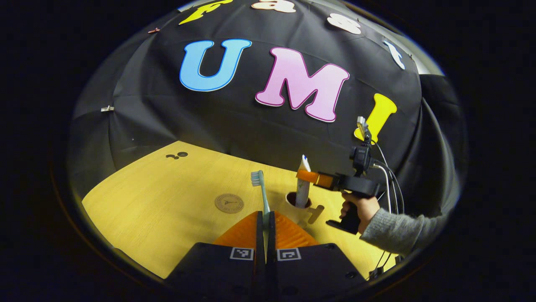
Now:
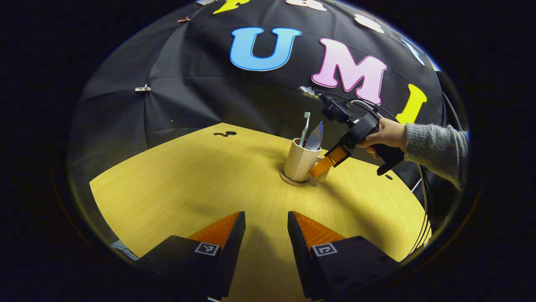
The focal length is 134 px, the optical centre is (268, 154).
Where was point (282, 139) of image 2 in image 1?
[231, 158]
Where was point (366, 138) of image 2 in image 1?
moved
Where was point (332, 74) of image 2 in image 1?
[278, 90]
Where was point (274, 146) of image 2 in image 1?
[221, 167]
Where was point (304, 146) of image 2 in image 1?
moved
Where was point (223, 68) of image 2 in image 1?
[175, 86]
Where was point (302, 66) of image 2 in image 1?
[248, 83]
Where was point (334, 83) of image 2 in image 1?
[280, 101]
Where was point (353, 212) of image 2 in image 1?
hidden
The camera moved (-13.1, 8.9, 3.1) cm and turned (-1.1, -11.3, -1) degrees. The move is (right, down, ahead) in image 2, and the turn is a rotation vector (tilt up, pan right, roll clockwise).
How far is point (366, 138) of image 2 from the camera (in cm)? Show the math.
In image 1: it moved, so can't triangulate
Estimated depth ~ 21.2 cm
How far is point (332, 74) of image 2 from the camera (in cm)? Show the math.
In image 1: (278, 90)
Lens distortion: too large to triangulate
Estimated depth ~ 43.2 cm
